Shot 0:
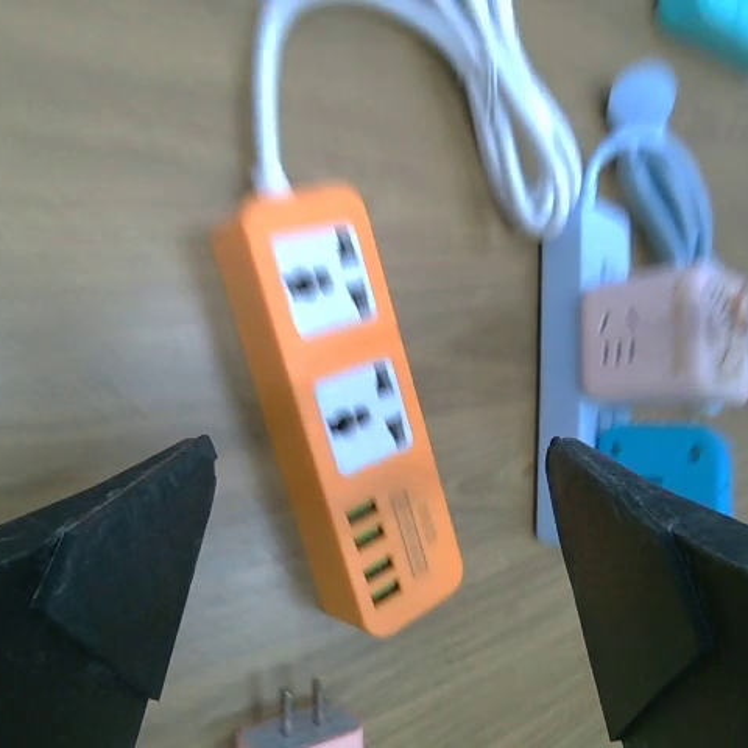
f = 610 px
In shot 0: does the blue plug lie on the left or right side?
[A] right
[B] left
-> [A]
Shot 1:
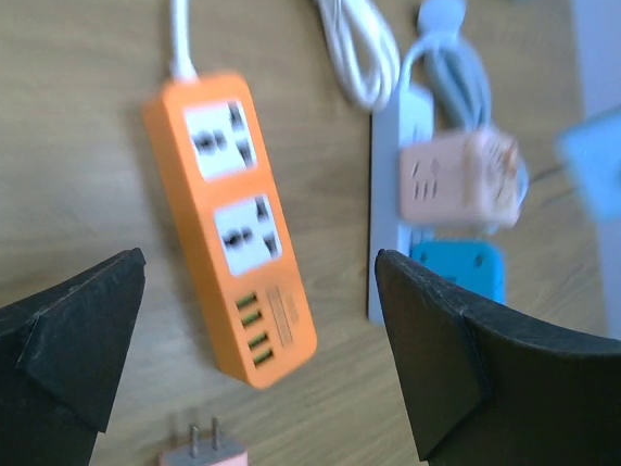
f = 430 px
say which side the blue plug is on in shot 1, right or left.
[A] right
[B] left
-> [A]
